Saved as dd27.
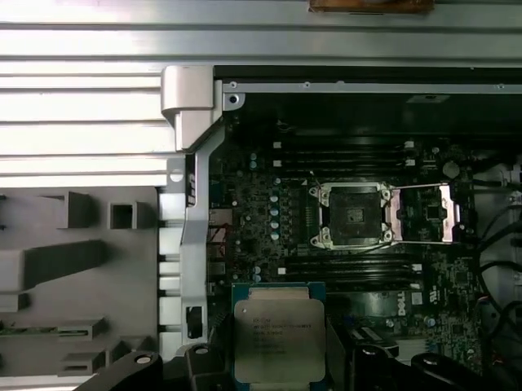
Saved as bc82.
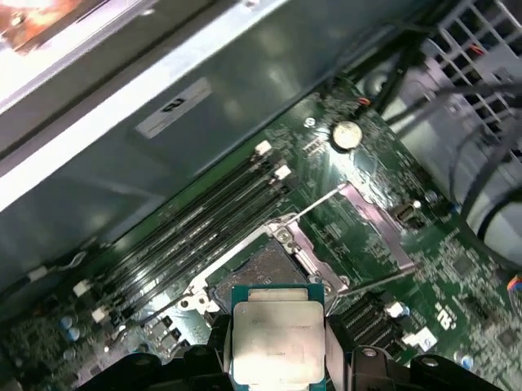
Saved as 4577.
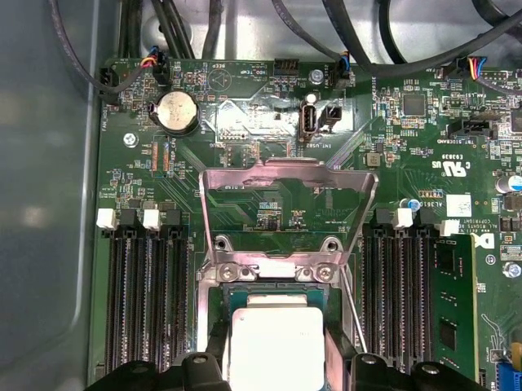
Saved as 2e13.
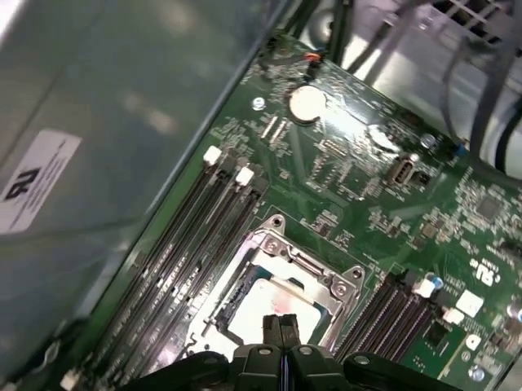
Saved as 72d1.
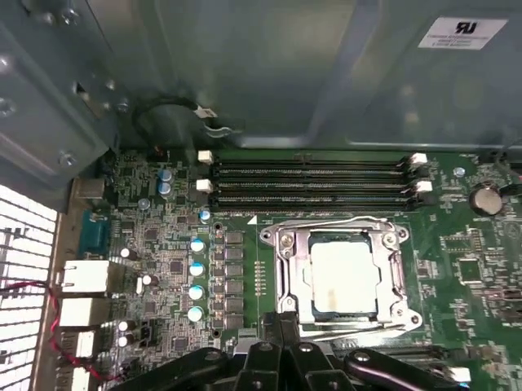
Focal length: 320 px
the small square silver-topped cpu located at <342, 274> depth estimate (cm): 20.6
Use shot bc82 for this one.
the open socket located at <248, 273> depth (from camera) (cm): 22.0
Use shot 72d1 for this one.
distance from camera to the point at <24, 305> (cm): 14.8
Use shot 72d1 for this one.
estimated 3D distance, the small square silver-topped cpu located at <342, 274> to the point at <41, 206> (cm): 17.4
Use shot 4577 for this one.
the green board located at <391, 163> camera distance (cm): 16.7
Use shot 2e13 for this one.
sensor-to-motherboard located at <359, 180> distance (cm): 19.0
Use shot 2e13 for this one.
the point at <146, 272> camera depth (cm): 19.0
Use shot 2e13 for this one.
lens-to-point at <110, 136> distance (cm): 10.0
